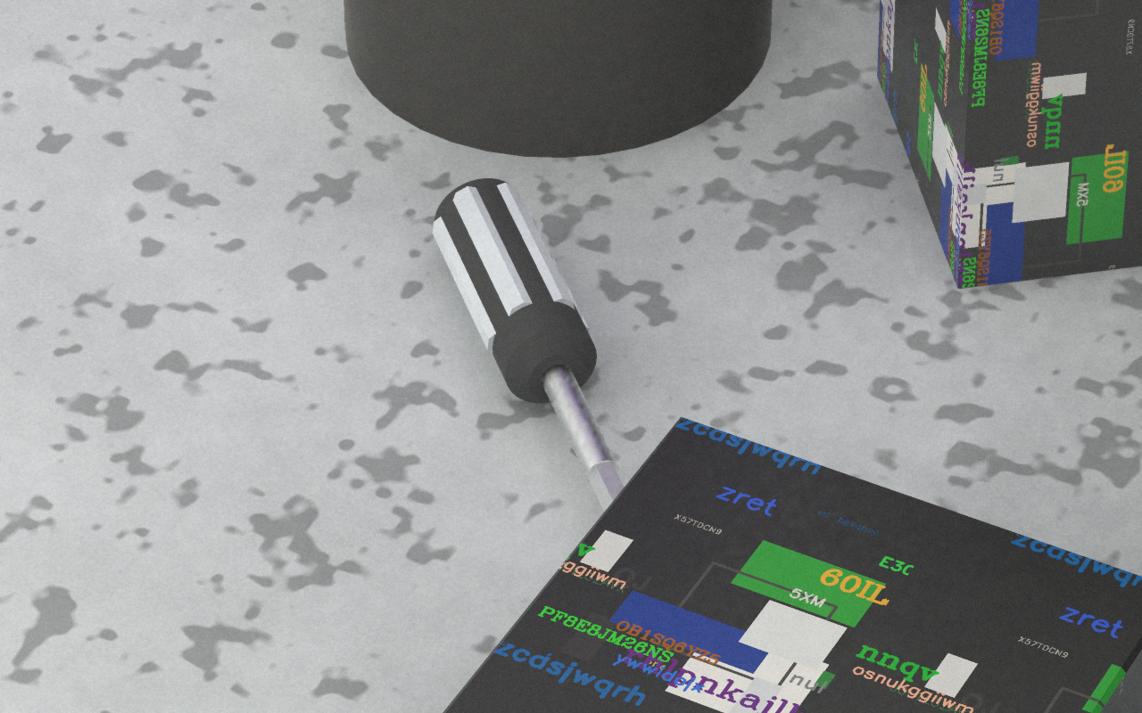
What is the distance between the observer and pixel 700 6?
31.43 inches

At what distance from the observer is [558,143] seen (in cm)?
80.6

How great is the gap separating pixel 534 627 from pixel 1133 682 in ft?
0.283

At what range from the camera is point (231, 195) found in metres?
0.801

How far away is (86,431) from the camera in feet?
2.477

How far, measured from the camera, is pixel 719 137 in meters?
0.812

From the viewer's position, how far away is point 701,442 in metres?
0.708

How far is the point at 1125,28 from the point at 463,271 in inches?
4.49

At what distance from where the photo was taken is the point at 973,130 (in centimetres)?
75.7

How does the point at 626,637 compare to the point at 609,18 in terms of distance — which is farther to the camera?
the point at 609,18

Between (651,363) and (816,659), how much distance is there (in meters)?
0.106

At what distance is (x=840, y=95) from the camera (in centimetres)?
82.0

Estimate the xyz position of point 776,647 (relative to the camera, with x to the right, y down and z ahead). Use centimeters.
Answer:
(2.9, 4.2, 67.4)

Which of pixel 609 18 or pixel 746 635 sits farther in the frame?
pixel 609 18

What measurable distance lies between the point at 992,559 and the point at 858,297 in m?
0.100

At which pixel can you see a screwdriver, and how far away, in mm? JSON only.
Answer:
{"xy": [525, 314], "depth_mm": 752}

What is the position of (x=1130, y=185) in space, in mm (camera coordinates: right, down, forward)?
(92, -28, 771)
